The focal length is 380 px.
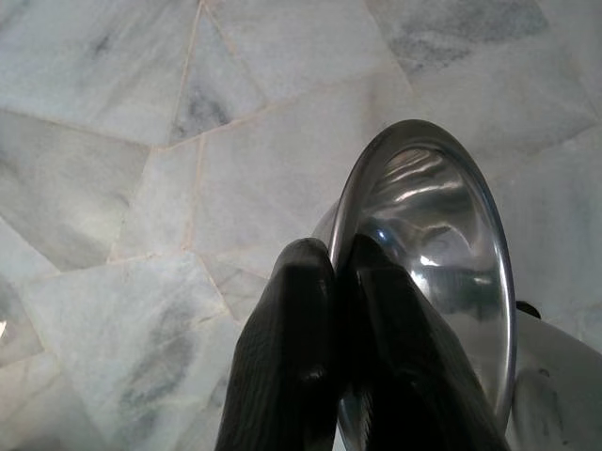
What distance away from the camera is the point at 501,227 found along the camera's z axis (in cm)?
16.8

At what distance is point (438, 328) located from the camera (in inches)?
2.54

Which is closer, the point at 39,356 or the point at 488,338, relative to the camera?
the point at 488,338

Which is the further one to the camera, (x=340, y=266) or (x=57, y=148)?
(x=57, y=148)

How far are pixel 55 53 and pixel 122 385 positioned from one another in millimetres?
629

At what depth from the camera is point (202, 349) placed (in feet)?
2.286

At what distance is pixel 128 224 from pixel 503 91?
0.701 m

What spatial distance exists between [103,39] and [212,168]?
31.1 cm

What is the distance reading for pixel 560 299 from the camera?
650 mm

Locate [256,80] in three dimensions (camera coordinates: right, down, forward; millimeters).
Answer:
(-85, -255, 673)

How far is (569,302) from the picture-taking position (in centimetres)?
64.9

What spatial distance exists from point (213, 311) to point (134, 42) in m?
0.507

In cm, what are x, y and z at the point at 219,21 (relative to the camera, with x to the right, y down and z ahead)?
(-15.0, -36.2, 67.6)

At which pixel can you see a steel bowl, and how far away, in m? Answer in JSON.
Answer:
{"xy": [434, 262], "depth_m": 0.172}

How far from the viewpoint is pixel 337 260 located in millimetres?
84

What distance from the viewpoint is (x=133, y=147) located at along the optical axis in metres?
0.690

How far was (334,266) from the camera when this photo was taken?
0.083 metres
